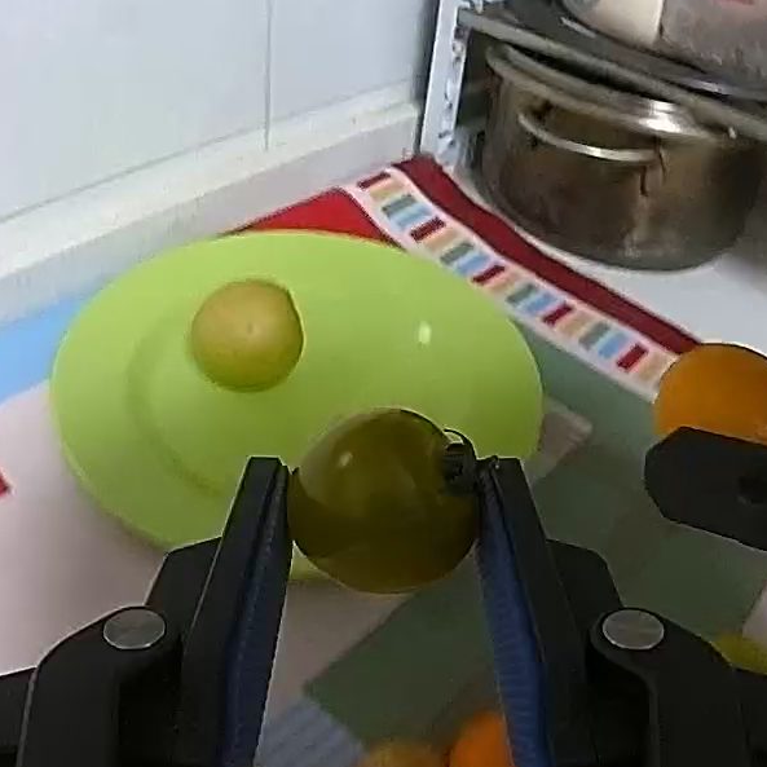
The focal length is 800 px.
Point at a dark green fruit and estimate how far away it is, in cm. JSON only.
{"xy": [386, 501], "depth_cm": 10.4}
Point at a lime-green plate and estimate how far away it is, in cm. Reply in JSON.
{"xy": [470, 365], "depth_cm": 37.5}
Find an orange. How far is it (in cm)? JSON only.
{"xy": [735, 400], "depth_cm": 15.2}
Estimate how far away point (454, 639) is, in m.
0.267
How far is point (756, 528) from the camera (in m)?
0.124
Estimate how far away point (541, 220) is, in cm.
49.1
